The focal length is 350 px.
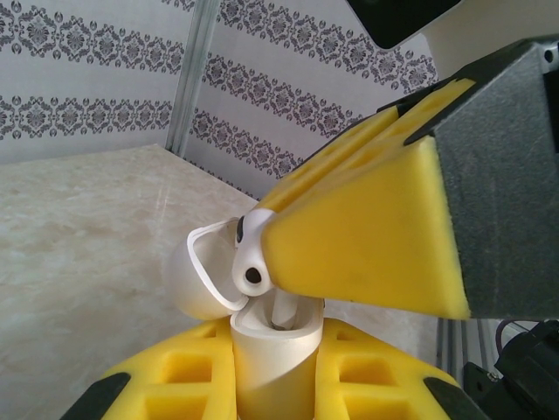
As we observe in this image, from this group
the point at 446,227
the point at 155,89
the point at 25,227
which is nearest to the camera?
the point at 446,227

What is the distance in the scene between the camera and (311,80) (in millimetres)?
704

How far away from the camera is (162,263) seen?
466mm

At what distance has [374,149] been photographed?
79mm

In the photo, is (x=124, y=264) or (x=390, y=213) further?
(x=124, y=264)

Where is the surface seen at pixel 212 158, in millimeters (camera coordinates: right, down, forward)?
(-153, -136, 865)

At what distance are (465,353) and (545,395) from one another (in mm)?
204

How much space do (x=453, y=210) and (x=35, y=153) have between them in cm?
70.4

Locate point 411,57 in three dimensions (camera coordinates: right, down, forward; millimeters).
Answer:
(247, -278, 610)

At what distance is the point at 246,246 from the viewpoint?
78mm

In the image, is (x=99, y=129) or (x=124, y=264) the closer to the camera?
(x=124, y=264)

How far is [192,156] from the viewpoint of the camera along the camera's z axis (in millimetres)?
890

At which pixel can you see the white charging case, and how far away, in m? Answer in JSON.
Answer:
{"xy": [272, 349], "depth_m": 0.070}

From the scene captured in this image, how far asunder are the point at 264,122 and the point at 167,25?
0.918 feet

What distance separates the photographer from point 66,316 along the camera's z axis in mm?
347

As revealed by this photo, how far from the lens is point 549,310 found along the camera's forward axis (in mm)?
71

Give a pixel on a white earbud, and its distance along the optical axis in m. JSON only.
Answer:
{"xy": [249, 259], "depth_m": 0.077}

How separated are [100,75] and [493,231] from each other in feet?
2.374

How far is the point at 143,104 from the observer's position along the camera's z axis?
2.484 ft
